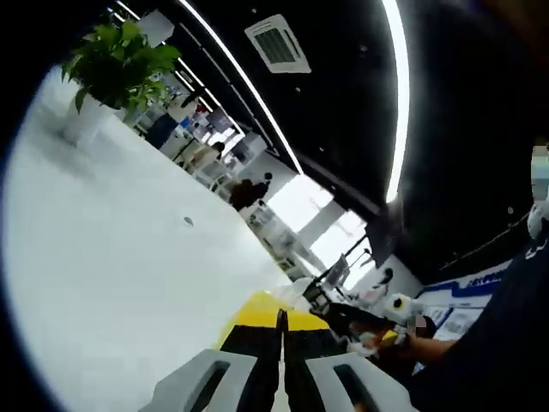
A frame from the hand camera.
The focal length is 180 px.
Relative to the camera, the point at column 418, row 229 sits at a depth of 285.8 cm.
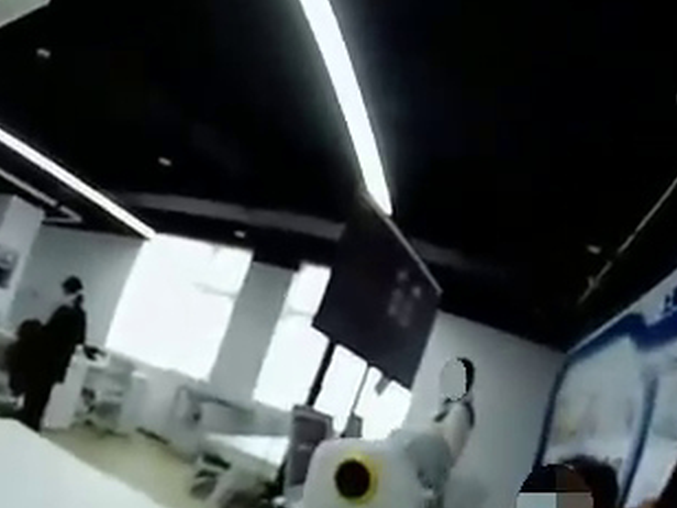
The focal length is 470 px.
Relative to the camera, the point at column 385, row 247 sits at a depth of 116.6 cm.
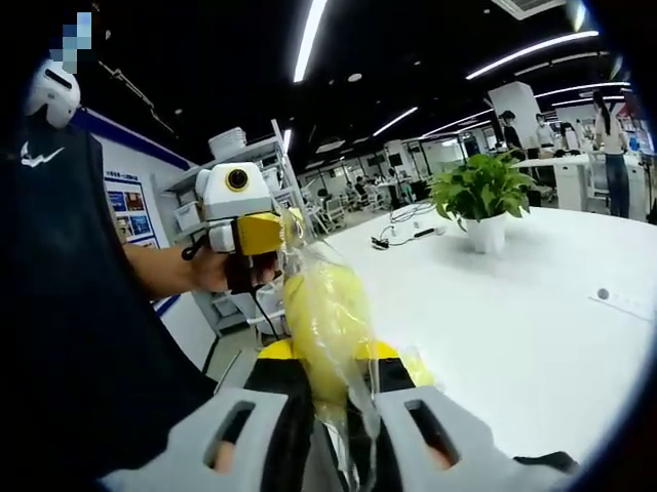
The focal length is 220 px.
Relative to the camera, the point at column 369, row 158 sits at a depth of 585.1 cm.
